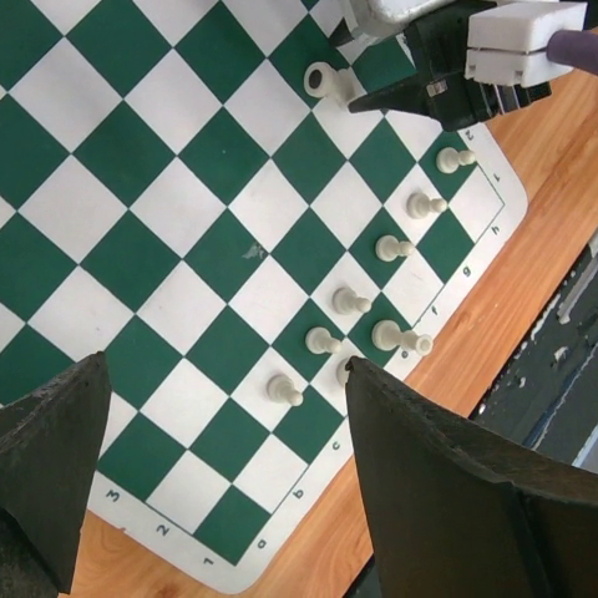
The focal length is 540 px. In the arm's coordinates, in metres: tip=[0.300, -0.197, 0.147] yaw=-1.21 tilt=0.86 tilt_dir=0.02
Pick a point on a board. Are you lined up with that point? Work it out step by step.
Board: pixel (34, 183)
Where the gripper would land if lowered straight down: (131, 313)
Offset right in the image ≈ -0.046 m
Offset up in the image ≈ 0.062 m
Image right, in the arm's axes = (cos(yaw), sin(yaw)) = (cos(-1.21), sin(-1.21)) = (0.353, -0.936)
Image up, in the arm's axes = (-sin(yaw), cos(yaw)) = (0.936, 0.353)
Move = offset right × image right + offset up × image up = -0.046 × (0.353, -0.936) + 0.062 × (0.936, 0.353) = (0.042, 0.065) m
Goal = tip + move = (0.300, -0.197) + (0.042, 0.065) = (0.342, -0.132) m
Length of the move = √(0.042² + 0.065²) = 0.077 m
Lined up (within 0.02 m)? 0.077 ≥ 0.02, so no
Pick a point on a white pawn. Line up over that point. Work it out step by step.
White pawn: pixel (393, 248)
Where the gripper would land if lowered straight down: (131, 313)
Offset right in the image ≈ 0.155 m
Offset up in the image ≈ 0.037 m
Image right, in the arm's axes = (cos(yaw), sin(yaw)) = (cos(-1.21), sin(-1.21)) = (0.353, -0.936)
Image up, in the arm's axes = (-sin(yaw), cos(yaw)) = (0.936, 0.353)
Move = offset right × image right + offset up × image up = 0.155 × (0.353, -0.936) + 0.037 × (0.936, 0.353) = (0.089, -0.132) m
Goal = tip + move = (0.300, -0.197) + (0.089, -0.132) = (0.389, -0.329) m
Length of the move = √(0.089² + (-0.132)²) = 0.159 m
Lined up already (within 0.02 m)? 0.159 ≥ 0.02, so no
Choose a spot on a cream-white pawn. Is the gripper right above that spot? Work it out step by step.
Cream-white pawn: pixel (283, 393)
Where the gripper would land if lowered straight down: (131, 313)
Offset right in the image ≈ 0.085 m
Offset up in the image ≈ -0.047 m
Image right, in the arm's axes = (cos(yaw), sin(yaw)) = (cos(-1.21), sin(-1.21)) = (0.353, -0.936)
Image up, in the arm's axes = (-sin(yaw), cos(yaw)) = (0.936, 0.353)
Move = offset right × image right + offset up × image up = 0.085 × (0.353, -0.936) + (-0.047) × (0.936, 0.353) = (-0.014, -0.096) m
Goal = tip + move = (0.300, -0.197) + (-0.014, -0.096) = (0.286, -0.293) m
Length of the move = √((-0.014)² + (-0.096)²) = 0.097 m
Lined up (within 0.02 m)? 0.097 ≥ 0.02, so no
